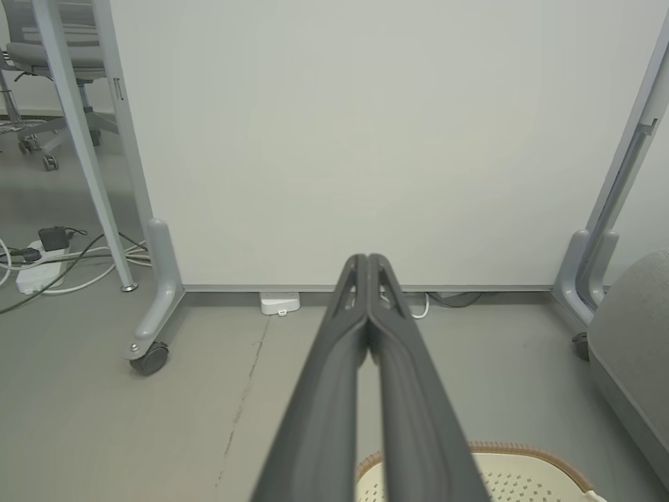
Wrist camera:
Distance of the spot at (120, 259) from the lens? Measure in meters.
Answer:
0.905
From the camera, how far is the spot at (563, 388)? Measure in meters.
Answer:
0.647
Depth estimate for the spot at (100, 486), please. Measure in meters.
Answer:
0.536
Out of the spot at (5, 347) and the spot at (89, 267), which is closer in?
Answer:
spot at (5, 347)
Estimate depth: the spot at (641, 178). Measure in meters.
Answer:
0.669
